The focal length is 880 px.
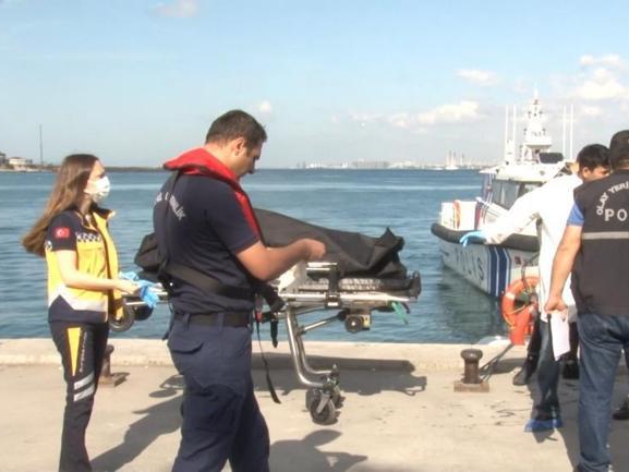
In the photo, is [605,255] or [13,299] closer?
[605,255]

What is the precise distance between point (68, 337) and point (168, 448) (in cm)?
106

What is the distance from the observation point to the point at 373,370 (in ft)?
23.2

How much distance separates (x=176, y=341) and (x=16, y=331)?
555 inches

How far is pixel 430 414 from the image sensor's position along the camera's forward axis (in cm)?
585

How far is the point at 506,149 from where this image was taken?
22.4 metres

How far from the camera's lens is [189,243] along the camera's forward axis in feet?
11.2

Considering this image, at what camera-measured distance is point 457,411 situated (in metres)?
5.92

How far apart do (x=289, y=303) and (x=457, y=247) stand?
1672 cm

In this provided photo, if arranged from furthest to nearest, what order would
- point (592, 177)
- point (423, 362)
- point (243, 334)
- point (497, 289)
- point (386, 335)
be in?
point (497, 289) > point (386, 335) > point (423, 362) > point (592, 177) > point (243, 334)

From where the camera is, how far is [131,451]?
5215 mm

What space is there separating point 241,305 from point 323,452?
1921mm

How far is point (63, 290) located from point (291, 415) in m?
1.96

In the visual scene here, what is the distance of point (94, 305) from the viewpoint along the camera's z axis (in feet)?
15.3

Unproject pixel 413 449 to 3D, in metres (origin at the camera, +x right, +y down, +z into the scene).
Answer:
(0.59, 1.26, 5.15)

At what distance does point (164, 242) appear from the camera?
11.6ft

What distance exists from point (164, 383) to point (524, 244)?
10.9 meters

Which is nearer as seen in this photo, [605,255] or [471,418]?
[605,255]

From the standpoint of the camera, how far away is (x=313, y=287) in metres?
5.95

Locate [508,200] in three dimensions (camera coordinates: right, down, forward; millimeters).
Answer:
(4427, -821, 19843)

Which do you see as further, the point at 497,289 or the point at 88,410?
the point at 497,289

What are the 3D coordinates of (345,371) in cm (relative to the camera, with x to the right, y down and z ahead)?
(25, 109, 707)

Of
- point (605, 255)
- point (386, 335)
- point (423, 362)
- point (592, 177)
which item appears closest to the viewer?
point (605, 255)
